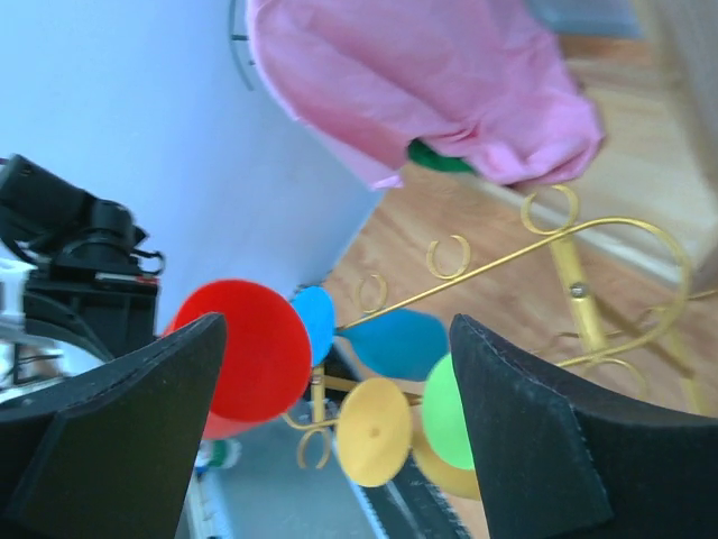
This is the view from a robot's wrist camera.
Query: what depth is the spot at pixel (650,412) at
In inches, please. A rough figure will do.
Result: 3 in
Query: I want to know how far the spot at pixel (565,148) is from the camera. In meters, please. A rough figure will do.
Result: 0.63 m
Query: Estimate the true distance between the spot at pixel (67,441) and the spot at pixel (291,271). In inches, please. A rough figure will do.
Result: 38 in
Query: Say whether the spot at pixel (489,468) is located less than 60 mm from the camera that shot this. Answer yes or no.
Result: No
